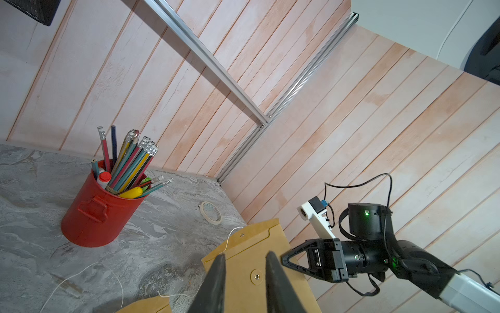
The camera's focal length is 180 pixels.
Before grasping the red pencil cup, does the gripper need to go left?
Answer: yes
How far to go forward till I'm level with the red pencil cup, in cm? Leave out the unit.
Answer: 15
